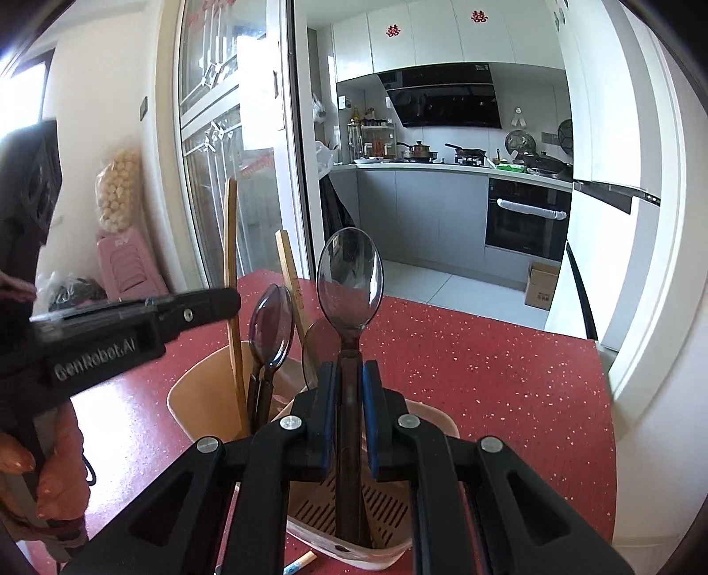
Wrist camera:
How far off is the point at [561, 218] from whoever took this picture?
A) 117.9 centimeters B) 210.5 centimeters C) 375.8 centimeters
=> A
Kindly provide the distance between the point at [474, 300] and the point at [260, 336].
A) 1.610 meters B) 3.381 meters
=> A
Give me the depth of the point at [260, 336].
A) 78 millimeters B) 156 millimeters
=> B
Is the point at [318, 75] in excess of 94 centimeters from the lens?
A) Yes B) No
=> A
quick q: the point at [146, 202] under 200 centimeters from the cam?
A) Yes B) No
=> A
